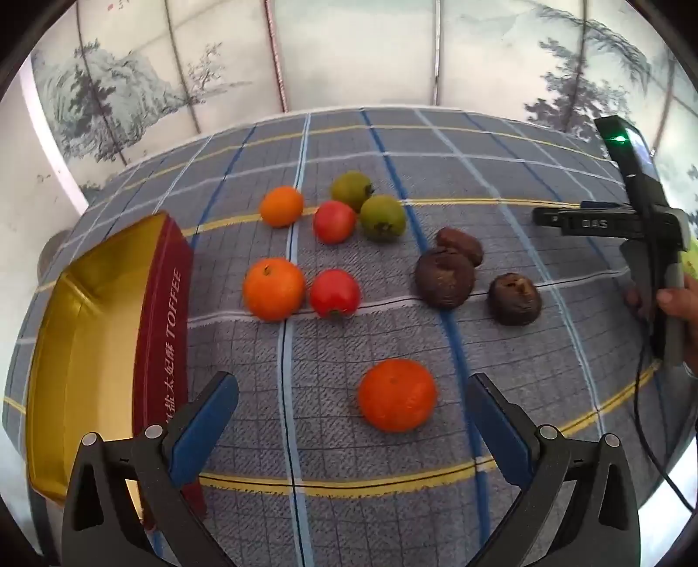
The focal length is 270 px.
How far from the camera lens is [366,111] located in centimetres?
42.9

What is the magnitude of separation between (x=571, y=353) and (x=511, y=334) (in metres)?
0.056

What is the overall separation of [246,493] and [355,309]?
131 mm

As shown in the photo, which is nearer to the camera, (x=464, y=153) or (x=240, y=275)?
(x=240, y=275)

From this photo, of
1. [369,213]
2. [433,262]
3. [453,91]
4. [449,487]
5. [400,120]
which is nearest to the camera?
[449,487]

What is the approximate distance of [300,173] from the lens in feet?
0.940

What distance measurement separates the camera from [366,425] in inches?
5.25

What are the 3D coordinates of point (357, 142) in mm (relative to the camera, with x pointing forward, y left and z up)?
(333, -11, 214)

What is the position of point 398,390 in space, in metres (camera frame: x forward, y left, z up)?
(0.117, -0.022, -0.044)

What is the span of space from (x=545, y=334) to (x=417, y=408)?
0.119 metres

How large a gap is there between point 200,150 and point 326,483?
0.540 meters

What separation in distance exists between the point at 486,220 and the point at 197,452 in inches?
10.57

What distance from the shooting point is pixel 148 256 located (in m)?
0.216

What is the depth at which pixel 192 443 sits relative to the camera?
0.063 metres

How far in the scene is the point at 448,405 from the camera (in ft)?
0.445

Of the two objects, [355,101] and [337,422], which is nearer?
[337,422]

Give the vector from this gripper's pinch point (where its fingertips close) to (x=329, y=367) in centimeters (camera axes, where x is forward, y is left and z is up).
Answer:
(2.4, 1.2, -0.8)

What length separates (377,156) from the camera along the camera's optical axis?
11.90 inches

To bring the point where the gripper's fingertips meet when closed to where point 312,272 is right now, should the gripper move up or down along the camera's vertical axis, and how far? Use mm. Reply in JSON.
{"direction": "up", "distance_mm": 51}

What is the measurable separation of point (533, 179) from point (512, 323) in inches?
9.97

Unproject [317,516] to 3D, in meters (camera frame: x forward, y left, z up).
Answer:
(0.104, 0.017, -0.116)

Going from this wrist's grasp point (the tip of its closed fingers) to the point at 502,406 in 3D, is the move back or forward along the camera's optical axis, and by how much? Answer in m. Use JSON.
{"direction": "back", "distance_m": 0.057}

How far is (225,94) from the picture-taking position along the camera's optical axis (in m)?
0.713

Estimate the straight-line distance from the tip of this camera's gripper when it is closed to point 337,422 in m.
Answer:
0.036

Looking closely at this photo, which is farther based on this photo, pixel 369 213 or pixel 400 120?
pixel 400 120

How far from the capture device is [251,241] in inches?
8.78

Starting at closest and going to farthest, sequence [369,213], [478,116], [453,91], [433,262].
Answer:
1. [433,262]
2. [369,213]
3. [478,116]
4. [453,91]
